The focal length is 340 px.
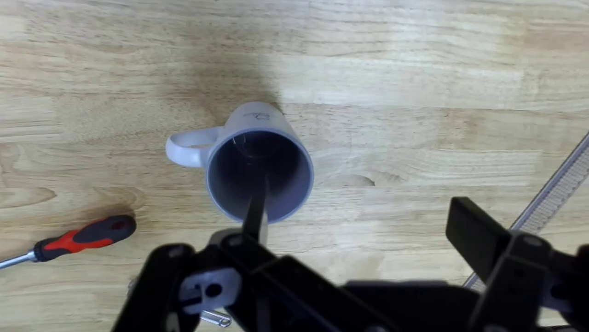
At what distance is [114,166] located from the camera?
1.233 ft

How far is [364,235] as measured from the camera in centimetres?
45.7

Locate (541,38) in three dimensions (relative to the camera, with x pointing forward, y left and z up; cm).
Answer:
(37.8, -27.5, 14.4)

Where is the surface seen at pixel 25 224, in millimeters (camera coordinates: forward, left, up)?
(390, 312, -66)

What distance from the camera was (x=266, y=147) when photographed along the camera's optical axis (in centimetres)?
37.9

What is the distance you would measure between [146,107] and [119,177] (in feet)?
0.292

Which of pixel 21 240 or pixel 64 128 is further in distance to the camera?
pixel 21 240

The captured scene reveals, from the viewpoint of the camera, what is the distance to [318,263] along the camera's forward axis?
1.530ft

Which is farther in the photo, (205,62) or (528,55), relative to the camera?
(528,55)

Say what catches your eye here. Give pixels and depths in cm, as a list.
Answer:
- mug [260,154]: 38.1 cm

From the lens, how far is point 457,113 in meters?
0.402

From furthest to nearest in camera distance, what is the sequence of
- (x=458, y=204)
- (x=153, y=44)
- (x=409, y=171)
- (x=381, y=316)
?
(x=409, y=171)
(x=153, y=44)
(x=458, y=204)
(x=381, y=316)

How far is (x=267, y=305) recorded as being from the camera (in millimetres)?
97

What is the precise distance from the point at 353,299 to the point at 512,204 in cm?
48.3

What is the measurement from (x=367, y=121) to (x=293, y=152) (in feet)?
0.351

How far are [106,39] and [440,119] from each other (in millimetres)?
369

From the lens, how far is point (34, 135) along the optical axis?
0.352m

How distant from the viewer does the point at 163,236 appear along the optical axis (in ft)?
1.377
